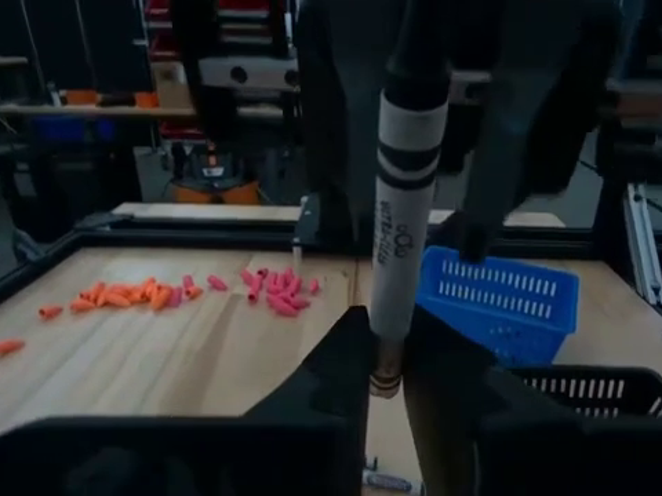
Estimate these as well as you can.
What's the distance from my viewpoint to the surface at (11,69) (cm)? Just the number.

346.9

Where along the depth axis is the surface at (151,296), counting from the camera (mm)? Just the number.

501

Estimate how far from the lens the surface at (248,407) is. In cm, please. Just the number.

35.7

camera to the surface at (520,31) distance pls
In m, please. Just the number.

0.116

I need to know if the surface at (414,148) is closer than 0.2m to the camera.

yes

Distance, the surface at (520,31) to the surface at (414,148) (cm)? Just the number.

7.5

